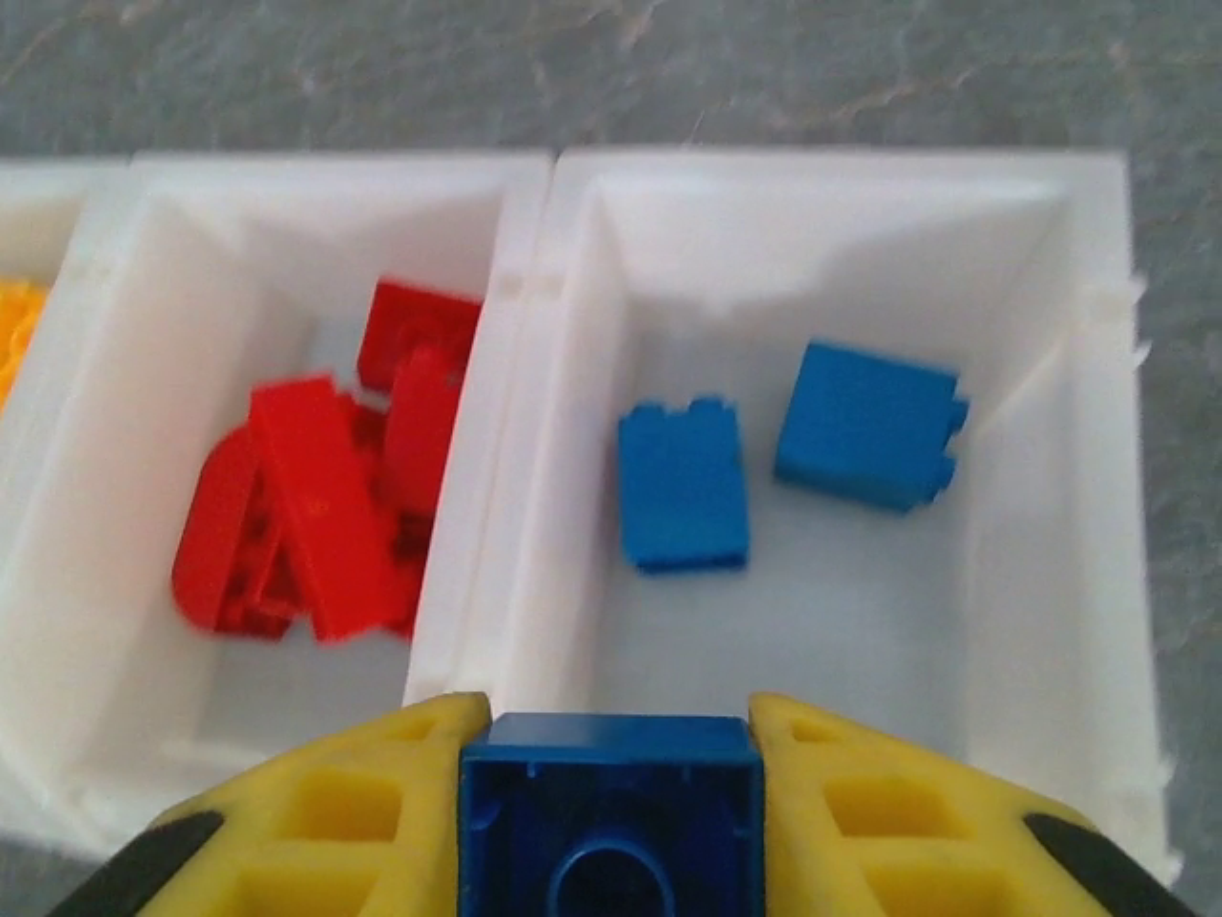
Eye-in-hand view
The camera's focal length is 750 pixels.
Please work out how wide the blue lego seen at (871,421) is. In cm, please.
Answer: 3.9 cm.
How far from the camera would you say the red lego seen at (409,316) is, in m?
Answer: 0.225 m.
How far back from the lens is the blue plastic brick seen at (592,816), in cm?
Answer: 7.4 cm.
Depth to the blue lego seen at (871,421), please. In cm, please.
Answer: 18.7 cm.
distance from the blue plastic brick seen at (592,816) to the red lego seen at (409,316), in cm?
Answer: 18.0 cm.
